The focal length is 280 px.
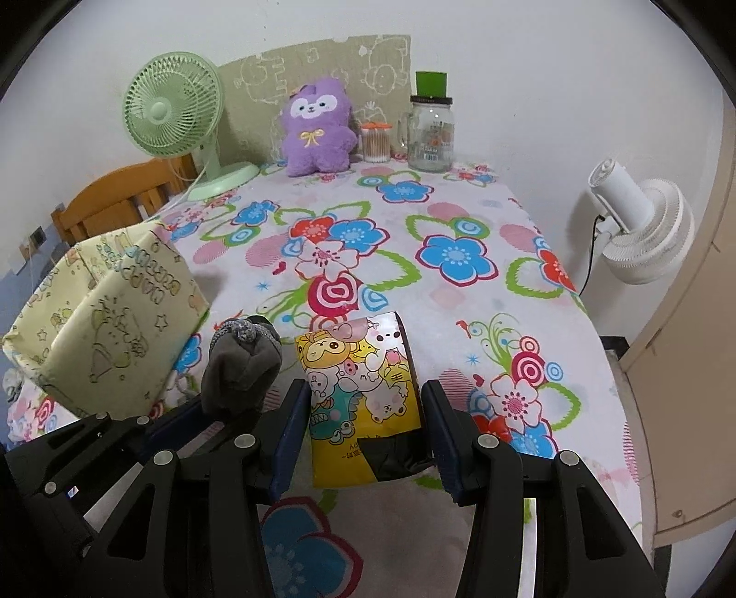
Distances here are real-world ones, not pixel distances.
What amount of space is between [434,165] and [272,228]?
0.298 meters

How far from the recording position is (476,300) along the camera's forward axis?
225 millimetres

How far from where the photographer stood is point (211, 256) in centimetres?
30.7

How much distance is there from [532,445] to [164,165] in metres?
0.897

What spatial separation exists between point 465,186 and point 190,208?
0.506 metres

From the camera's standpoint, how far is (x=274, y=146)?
56.2cm

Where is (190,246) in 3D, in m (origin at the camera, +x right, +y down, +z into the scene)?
(-0.245, -0.096, 0.334)

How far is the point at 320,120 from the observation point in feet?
1.382

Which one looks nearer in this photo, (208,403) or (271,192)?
(208,403)

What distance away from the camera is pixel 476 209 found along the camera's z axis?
343 mm

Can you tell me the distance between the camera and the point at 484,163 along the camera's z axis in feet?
1.660

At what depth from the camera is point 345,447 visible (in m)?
0.098

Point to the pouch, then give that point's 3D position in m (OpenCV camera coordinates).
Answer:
[242, 368], at (-0.053, 0.023, 0.113)

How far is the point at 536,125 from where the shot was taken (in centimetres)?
44.4

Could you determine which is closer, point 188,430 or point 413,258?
point 188,430

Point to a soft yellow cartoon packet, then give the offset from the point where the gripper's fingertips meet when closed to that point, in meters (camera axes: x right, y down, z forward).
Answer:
(359, 368), offset (-0.004, -0.014, -0.011)

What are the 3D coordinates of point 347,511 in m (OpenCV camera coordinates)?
(-0.009, 0.105, 0.125)

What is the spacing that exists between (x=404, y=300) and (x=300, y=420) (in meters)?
0.152

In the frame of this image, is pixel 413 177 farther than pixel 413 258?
Yes
